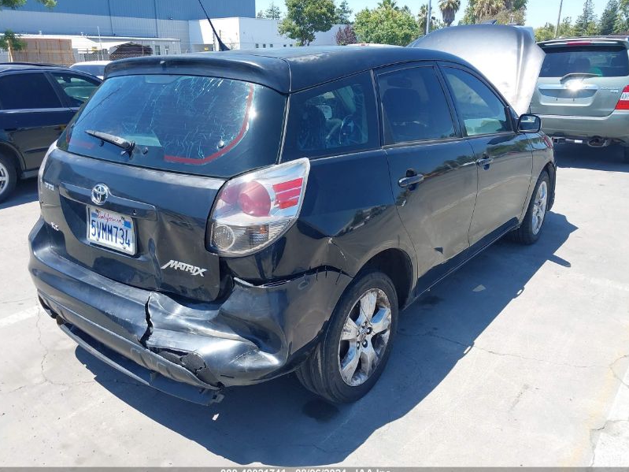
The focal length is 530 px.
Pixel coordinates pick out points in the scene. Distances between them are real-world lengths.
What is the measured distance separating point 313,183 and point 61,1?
5765cm

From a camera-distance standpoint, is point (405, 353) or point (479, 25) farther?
point (479, 25)

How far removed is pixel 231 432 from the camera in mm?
2717

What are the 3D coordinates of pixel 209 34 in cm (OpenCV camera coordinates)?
(-1092, -2103, 5489)

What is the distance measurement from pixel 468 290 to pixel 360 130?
2.10 meters

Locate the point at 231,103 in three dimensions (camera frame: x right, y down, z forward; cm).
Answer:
(-38, -61, 242)

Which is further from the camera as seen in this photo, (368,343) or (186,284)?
(368,343)

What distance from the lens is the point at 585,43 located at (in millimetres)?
8294

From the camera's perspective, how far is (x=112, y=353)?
2650 millimetres

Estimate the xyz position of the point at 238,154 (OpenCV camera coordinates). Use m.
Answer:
(-0.33, -0.35, 2.30)

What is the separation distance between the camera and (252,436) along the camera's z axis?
268 centimetres

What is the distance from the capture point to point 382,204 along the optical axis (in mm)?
2732

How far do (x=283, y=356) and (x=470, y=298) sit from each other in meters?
2.34

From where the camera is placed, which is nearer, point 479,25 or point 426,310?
point 426,310

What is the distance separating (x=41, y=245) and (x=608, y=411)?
3.26m

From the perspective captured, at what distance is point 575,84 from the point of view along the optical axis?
8.17m

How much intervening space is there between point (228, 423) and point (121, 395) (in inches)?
26.6

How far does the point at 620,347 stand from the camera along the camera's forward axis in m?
3.52

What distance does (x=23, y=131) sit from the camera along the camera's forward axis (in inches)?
261

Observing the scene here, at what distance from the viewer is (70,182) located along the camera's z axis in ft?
8.81

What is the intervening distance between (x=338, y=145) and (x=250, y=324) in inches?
38.6

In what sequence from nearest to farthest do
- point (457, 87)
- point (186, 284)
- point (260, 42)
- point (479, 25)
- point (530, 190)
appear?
point (186, 284)
point (457, 87)
point (530, 190)
point (479, 25)
point (260, 42)

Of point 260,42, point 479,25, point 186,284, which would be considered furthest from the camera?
point 260,42
